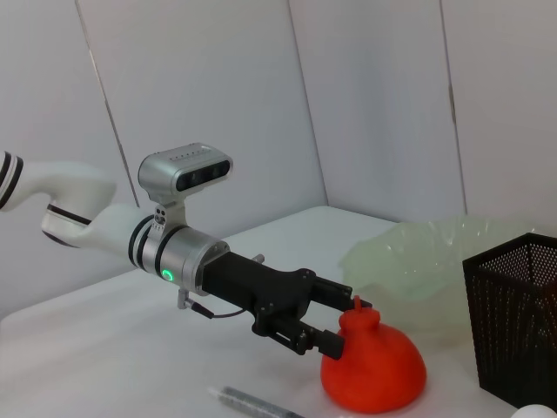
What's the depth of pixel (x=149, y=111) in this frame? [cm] 88.5
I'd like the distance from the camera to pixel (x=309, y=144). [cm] 103.3
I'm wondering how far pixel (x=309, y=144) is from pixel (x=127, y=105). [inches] 13.8
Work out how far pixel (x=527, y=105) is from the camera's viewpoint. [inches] 22.6
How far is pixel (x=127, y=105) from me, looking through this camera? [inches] 34.2
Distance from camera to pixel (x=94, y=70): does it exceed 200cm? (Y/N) N.
